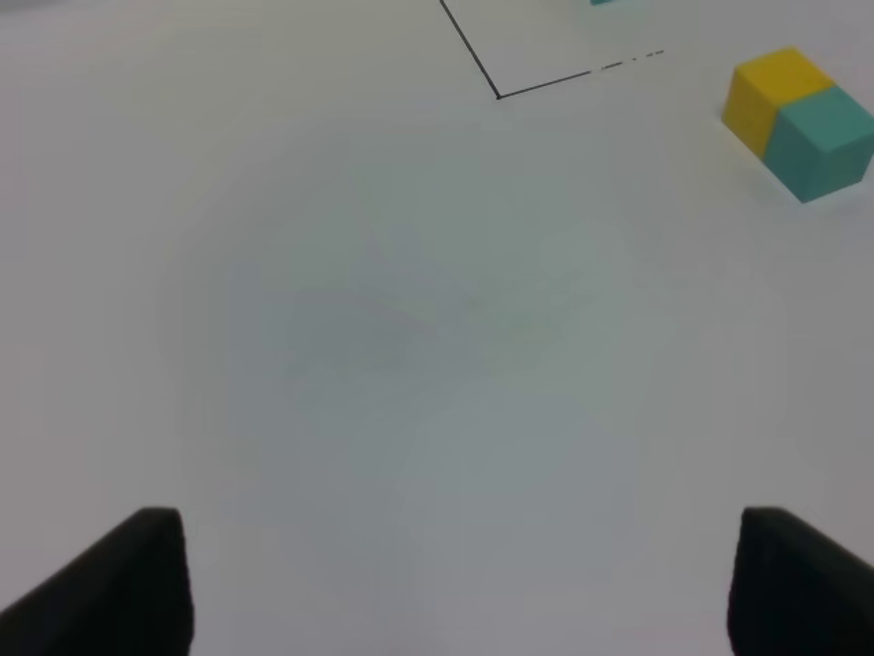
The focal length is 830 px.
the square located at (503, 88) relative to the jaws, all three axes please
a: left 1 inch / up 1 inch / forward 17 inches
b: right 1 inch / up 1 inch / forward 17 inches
b
